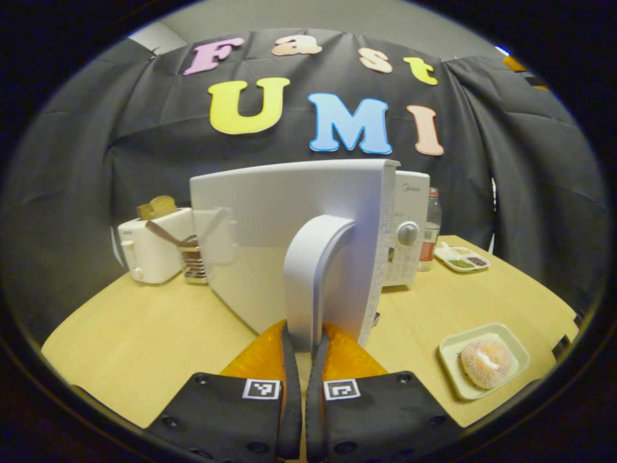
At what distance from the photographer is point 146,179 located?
64.2 centimetres

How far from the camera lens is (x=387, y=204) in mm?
108

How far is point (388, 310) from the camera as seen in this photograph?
0.34 metres

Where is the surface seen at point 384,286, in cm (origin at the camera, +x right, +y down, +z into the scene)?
(16.9, 13.8, 42.1)

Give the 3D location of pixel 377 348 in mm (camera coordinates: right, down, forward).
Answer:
(104, 196, 247)

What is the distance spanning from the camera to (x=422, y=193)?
328 millimetres

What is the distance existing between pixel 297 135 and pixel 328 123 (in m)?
0.14

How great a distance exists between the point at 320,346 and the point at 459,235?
44.52 inches

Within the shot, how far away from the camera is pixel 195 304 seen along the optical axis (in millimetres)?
340

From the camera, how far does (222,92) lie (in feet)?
2.08

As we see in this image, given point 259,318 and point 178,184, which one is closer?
point 259,318

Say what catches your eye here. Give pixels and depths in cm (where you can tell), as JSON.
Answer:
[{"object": "rack", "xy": [194, 260], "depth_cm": 40.0}, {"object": "divided dish", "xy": [463, 259], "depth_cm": 49.3}, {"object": "microwave door", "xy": [285, 242]}, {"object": "bottle", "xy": [430, 231], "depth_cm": 43.7}, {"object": "table", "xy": [148, 346]}, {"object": "doughnut", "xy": [487, 363]}]

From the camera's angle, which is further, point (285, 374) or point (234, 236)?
point (234, 236)

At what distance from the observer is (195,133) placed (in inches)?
25.75

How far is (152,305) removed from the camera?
0.31 meters

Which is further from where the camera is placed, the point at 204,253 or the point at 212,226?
the point at 204,253

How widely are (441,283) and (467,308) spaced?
0.11 meters

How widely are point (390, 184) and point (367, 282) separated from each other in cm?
6.4
